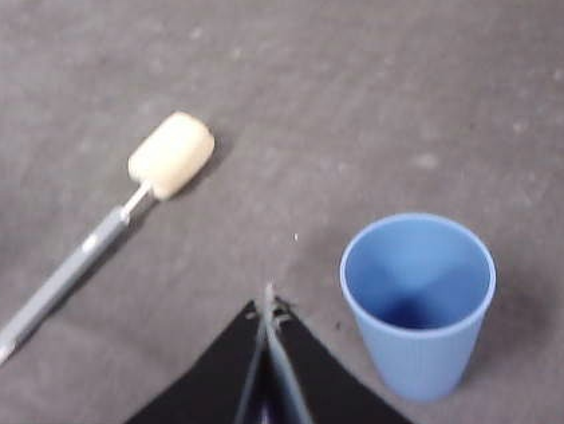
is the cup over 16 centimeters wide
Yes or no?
No.
